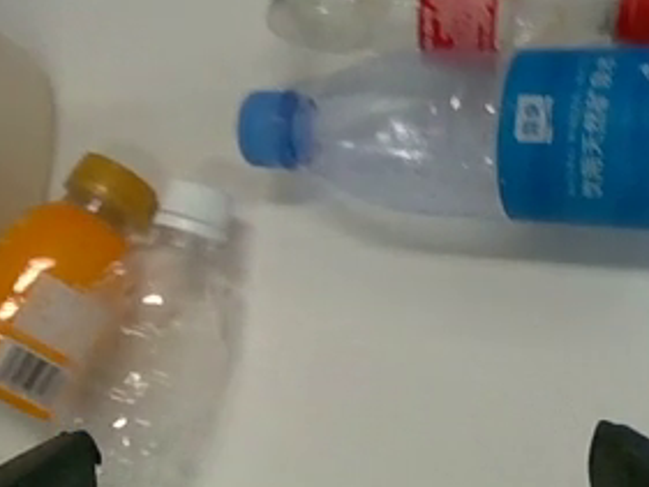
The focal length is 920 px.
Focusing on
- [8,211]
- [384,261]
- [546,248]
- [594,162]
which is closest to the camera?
[594,162]

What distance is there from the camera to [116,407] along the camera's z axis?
43.3cm

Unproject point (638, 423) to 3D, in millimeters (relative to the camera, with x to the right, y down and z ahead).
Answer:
(118, 67, 331)

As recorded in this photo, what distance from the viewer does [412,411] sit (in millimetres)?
370

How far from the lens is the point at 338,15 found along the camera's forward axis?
0.37m

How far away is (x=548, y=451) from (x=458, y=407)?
4.0 cm

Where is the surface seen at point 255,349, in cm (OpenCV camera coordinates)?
(-3.1, 4.8, 40.8)

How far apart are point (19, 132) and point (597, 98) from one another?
0.28 meters

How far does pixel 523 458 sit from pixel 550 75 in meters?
0.14

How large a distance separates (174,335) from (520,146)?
195 mm

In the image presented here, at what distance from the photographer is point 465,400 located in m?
0.36

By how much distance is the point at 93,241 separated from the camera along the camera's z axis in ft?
1.34

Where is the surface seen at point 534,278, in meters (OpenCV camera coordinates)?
(0.084, 0.014, 0.361)

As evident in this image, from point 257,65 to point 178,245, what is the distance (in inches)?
3.80

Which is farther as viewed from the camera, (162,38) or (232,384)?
(162,38)

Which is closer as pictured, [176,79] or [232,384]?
[232,384]

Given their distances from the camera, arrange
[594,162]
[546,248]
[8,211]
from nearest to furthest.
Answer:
[594,162] < [546,248] < [8,211]

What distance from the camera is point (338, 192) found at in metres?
0.41

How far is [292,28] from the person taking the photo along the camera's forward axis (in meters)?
0.39

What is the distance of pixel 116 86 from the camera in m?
0.47

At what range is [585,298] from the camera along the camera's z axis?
35.0cm

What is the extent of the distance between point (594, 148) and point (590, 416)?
0.10 m

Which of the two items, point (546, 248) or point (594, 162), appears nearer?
point (594, 162)
